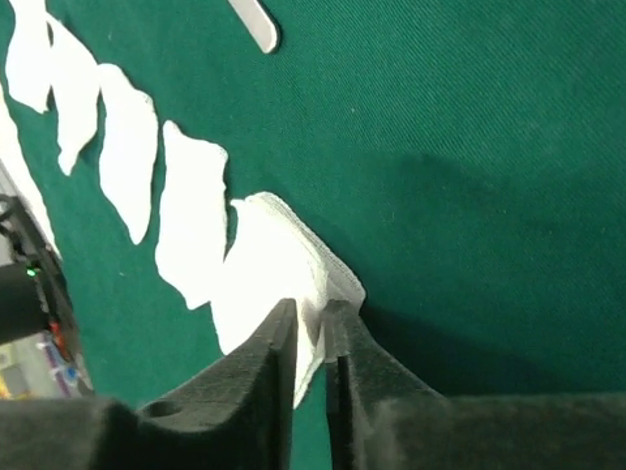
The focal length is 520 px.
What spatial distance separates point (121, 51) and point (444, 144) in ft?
0.540

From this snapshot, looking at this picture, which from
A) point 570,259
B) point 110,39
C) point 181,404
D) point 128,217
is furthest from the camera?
point 128,217

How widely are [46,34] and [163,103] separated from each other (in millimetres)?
128

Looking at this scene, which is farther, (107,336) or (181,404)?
(107,336)

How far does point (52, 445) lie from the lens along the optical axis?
33mm

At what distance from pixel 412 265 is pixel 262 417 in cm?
6.0

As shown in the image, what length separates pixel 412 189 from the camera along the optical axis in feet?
0.395

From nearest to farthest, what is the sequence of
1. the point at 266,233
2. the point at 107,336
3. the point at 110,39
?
the point at 266,233, the point at 110,39, the point at 107,336

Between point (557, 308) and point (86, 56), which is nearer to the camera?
point (557, 308)

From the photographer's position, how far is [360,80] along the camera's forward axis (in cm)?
12.5

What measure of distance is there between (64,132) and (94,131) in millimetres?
33

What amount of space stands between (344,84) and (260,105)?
0.037m

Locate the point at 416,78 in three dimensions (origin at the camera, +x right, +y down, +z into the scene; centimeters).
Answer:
(2.3, -3.4, 11.3)

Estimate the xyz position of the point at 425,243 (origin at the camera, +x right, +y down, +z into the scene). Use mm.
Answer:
(27, 2, 121)

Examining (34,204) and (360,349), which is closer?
(360,349)

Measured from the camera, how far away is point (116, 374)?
1.092 feet

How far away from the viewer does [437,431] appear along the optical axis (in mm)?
32

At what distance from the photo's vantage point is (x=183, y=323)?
0.236m

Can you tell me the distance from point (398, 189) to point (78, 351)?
35.4 centimetres

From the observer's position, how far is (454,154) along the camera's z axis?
110mm

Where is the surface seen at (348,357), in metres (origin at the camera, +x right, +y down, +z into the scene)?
(0.007, 0.023, 0.097)

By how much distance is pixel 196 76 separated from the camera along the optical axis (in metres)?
0.180

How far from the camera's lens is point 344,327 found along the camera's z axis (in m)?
0.116
